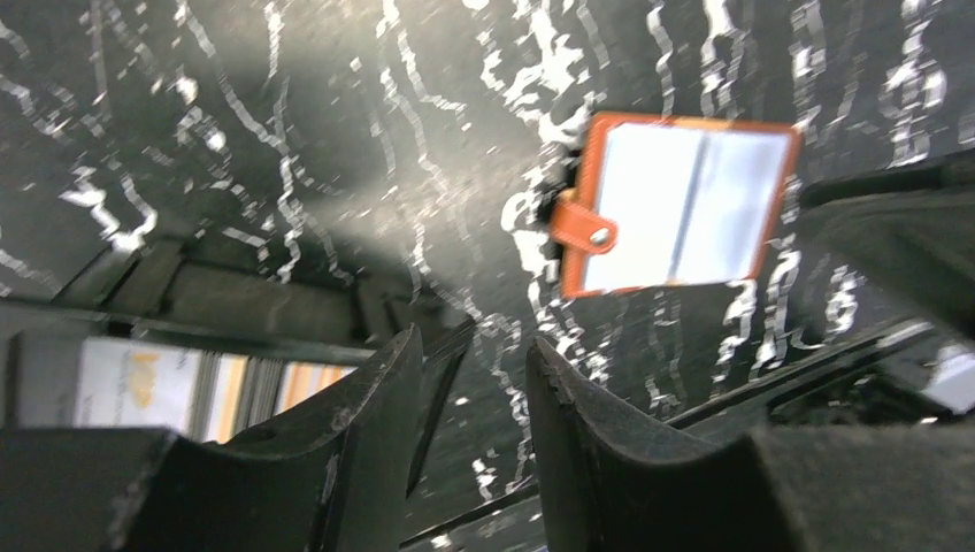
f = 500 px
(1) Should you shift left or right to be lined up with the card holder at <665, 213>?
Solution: right
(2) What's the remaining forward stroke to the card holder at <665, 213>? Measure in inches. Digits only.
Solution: 5.3
